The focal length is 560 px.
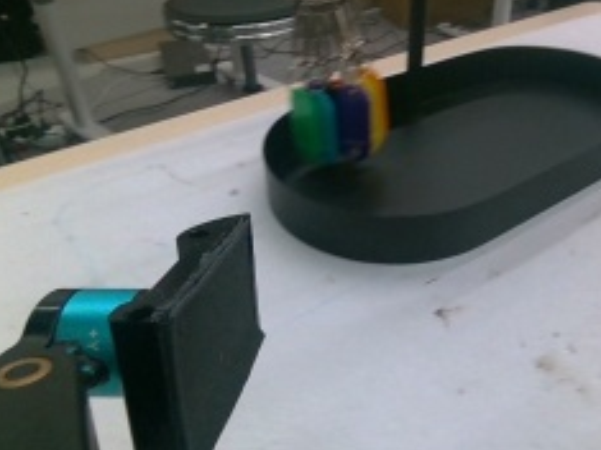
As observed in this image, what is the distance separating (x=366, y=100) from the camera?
0.323 meters

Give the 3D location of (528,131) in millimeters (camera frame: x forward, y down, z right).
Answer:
(385, -68, 165)

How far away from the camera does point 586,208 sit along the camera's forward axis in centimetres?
30.4

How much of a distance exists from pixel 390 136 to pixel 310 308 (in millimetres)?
175

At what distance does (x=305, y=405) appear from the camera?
217mm

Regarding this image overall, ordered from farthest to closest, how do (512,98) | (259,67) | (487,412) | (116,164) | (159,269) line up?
(259,67) → (512,98) → (116,164) → (159,269) → (487,412)

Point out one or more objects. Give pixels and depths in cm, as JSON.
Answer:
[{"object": "dangling tags", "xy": [341, 121], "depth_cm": 32.5}]

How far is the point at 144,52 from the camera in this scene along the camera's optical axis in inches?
96.66

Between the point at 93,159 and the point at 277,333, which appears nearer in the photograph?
the point at 277,333

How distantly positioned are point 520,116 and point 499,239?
0.159 m

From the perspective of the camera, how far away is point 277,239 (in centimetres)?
30.7

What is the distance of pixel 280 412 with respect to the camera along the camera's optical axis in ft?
0.708

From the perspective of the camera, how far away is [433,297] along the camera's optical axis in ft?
0.847

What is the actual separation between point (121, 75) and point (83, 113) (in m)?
0.568

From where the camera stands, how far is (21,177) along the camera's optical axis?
389 millimetres

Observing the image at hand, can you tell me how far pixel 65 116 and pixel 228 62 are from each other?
0.602 m

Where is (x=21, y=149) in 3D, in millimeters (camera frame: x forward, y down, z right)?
(1799, -222, -816)

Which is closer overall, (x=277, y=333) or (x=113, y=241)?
(x=277, y=333)
